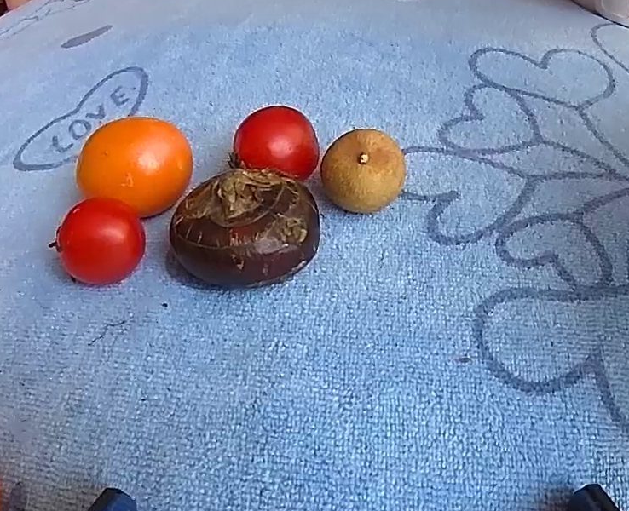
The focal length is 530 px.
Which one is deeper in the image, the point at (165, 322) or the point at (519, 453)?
The point at (165, 322)
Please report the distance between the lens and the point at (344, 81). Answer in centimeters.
Approximately 23.1 cm
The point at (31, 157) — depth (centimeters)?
Approximately 22.0 cm
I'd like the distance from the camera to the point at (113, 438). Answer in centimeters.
Approximately 11.9 cm
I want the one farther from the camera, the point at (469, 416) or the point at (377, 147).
The point at (377, 147)
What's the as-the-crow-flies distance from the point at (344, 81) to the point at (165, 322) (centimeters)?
Approximately 14.2 cm
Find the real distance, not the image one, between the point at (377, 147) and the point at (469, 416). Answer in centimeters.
Approximately 8.4 cm
